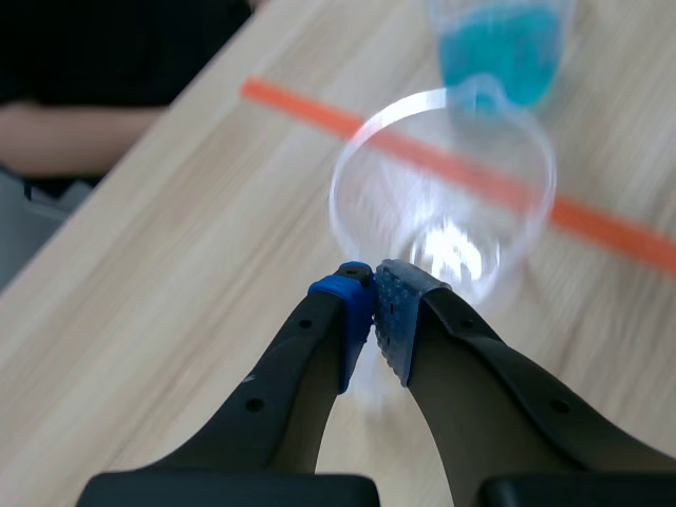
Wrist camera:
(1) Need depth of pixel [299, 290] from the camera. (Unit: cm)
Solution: 27.5 cm
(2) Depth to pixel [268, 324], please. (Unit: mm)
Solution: 271 mm
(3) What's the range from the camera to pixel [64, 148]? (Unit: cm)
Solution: 50.8 cm
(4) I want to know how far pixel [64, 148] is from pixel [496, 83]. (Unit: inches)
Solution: 19.9 in
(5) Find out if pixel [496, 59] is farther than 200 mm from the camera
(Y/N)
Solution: Y
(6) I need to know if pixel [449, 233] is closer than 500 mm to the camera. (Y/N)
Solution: Y
